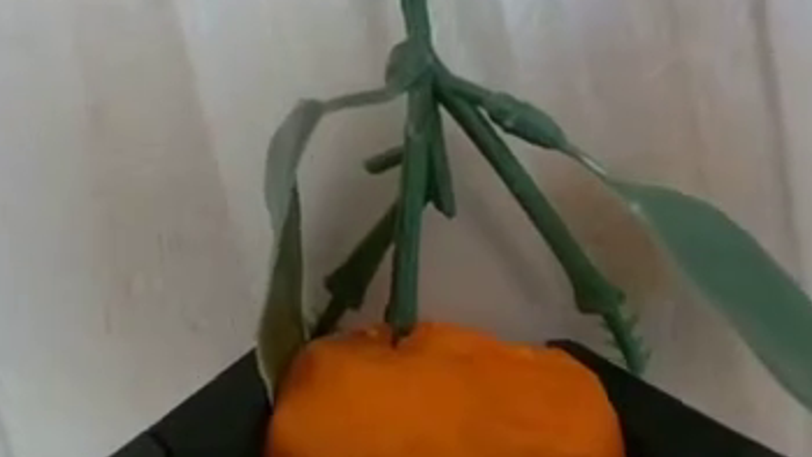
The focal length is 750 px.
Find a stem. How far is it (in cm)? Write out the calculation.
Position in the image: (597, 295)
Edge pixels: (443, 98), (641, 353)
Size in pixels = sqrt((641 - 443)^2 + (353 - 98)^2) = 323 px
Actual size ≈ 4.8 cm
Distance = focal length * actual size / size in pixels = 750 * 4.8 / 323 = 11.1 cm
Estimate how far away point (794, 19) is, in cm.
10.6
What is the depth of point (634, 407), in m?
0.08
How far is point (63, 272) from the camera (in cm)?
11.5
